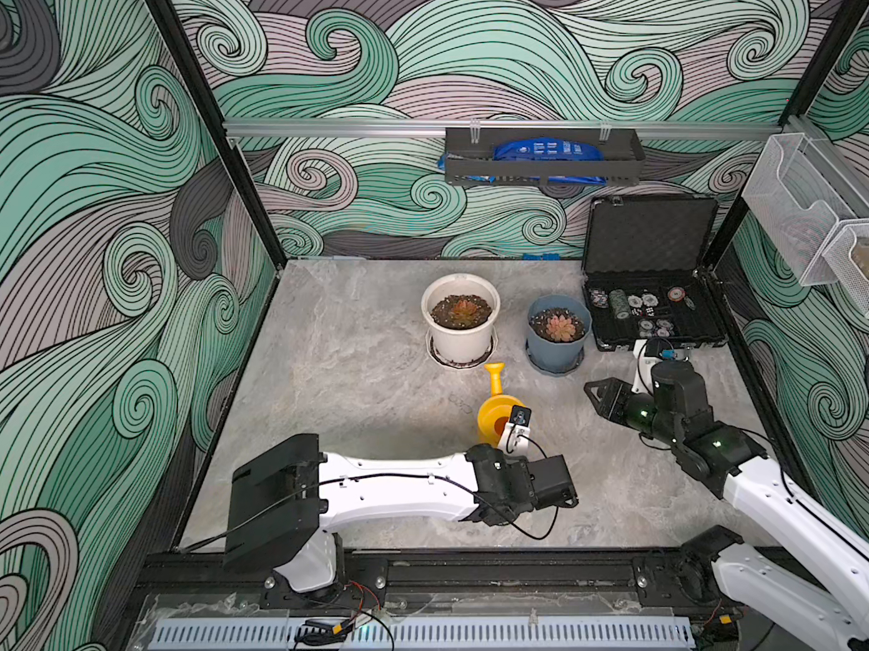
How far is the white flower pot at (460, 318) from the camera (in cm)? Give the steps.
Edges: (460, 274), (460, 361)
Real span ≈ 19.5 cm
Apparent span = 361 - 274 = 87 px
Focal length ≈ 450 px
Depth = focal length * real span / apparent span = 450 * 19.5 / 87 = 100.9 cm
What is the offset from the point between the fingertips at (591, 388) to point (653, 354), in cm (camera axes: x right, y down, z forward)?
7.4, -7.3, -9.6
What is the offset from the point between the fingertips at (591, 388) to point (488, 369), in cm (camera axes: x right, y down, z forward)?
-18.4, -2.4, 7.0
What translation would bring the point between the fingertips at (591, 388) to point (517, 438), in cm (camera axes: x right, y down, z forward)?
-14.4, 4.9, -13.1
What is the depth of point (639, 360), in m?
0.72
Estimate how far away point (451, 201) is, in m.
1.14
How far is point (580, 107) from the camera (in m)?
0.95
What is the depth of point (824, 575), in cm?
46.3
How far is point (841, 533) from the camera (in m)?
0.47
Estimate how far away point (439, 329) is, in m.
0.92
